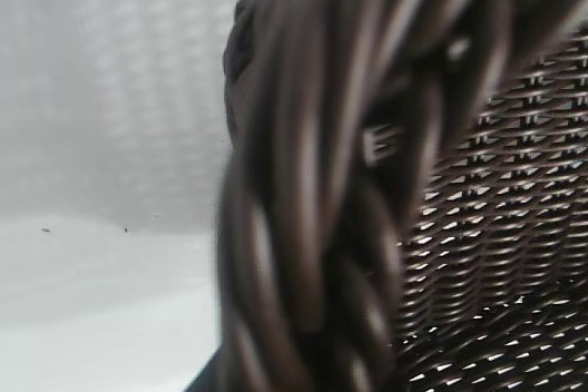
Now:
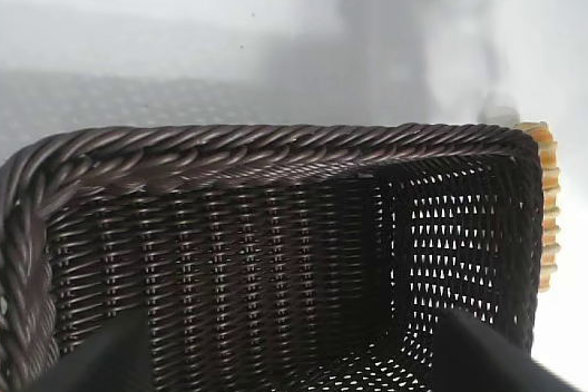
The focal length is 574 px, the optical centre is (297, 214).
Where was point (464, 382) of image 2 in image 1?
on the gripper
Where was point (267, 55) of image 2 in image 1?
out of view
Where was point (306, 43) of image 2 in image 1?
out of view
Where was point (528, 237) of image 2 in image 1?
out of view
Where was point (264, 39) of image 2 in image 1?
out of view
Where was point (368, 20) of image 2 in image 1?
out of view
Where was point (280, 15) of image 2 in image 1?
out of view
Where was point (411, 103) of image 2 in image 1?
out of view
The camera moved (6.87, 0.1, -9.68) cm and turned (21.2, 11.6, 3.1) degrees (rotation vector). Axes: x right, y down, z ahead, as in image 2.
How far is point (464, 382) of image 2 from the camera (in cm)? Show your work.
Match in image 1: it moves with the camera, so can't triangulate
Depth ~ 10.9 cm
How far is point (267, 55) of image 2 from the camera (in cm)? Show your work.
Match in image 1: out of view, so can't triangulate
Depth ~ 31.8 cm
